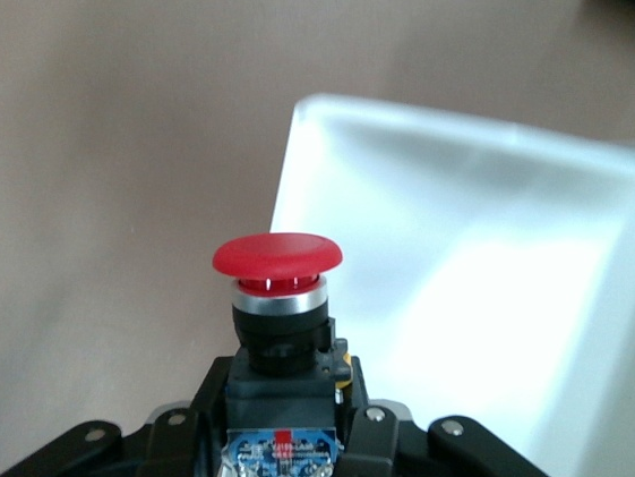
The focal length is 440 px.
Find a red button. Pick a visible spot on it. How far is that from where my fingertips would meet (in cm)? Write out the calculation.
Where the fingertips would meet: at (286, 379), depth ≈ 16.4 cm
Red button: at (273, 263), depth ≈ 12.3 cm
Forward = object depth - fingertip depth = 12.3 - 16.4 = -4.1 cm
Right of the fingertips ≈ -0.1 cm
Down from the fingertips ≈ -4.7 cm
Total distance = √(forward² + right² + down²) = √((-4.1)² + (-0.1)² + (-4.7)²) = 6.2 cm
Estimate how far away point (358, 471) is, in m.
0.087
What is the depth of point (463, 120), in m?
0.341
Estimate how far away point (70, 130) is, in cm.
34.1
